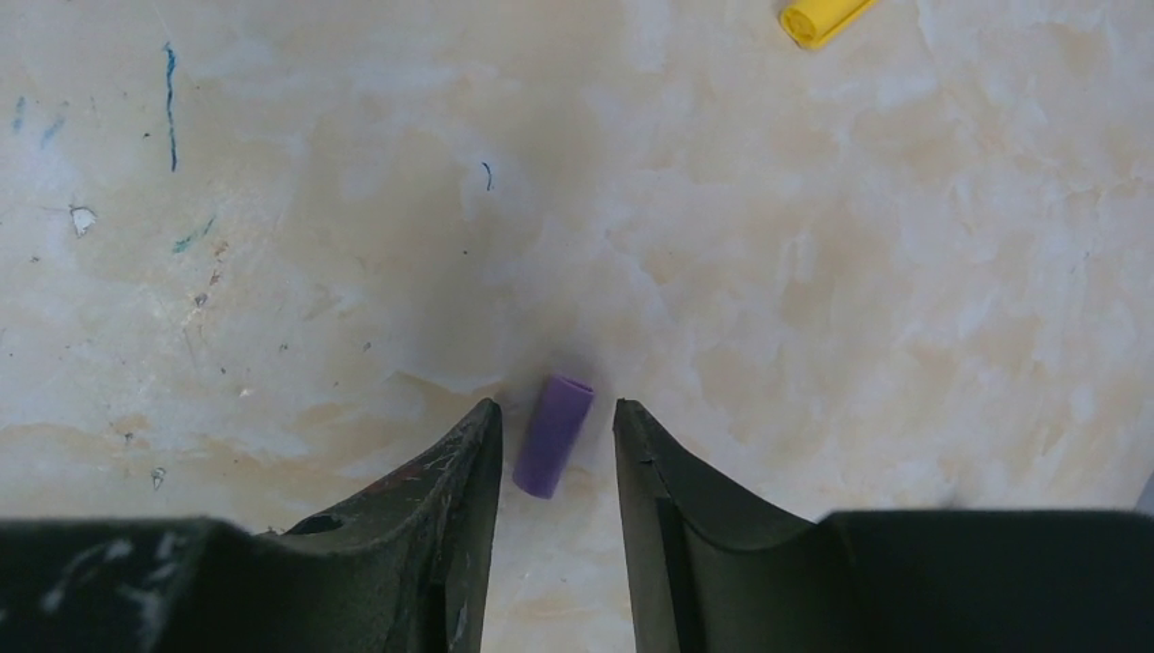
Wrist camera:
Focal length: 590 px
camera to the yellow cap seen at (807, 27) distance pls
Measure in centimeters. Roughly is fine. It's about 16 centimeters away.
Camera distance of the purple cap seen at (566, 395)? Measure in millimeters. Maybe 152 millimeters.
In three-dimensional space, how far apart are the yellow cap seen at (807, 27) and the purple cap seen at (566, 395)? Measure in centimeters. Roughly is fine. That's roughly 12 centimeters.
